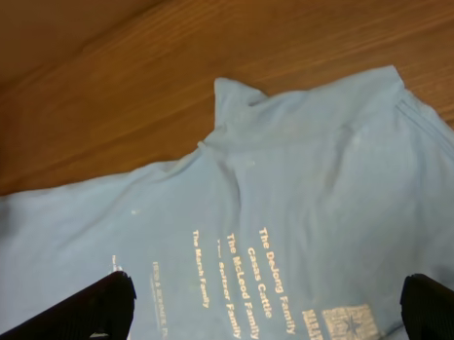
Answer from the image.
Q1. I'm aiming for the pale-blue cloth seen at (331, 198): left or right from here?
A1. right

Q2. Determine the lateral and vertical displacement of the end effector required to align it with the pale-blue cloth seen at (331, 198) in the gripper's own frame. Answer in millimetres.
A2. 65 mm right, 86 mm down

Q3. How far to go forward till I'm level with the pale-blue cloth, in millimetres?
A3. 214 mm

